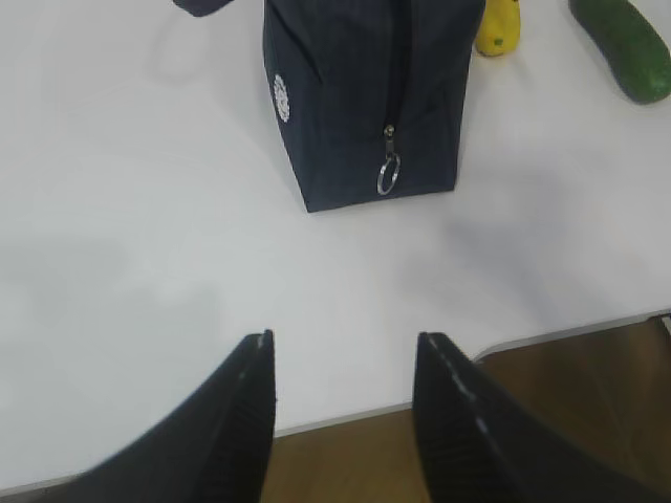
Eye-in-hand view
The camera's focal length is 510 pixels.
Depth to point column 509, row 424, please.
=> 85 mm.
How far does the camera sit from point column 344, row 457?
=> 374 mm.
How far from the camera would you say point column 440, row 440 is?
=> 113 mm.
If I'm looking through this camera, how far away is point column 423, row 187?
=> 427 mm.
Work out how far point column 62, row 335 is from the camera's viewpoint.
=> 401 mm.
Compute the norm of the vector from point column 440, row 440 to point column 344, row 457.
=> 285 mm.
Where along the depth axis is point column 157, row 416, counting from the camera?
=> 377 mm.
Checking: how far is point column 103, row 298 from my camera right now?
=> 411 mm.
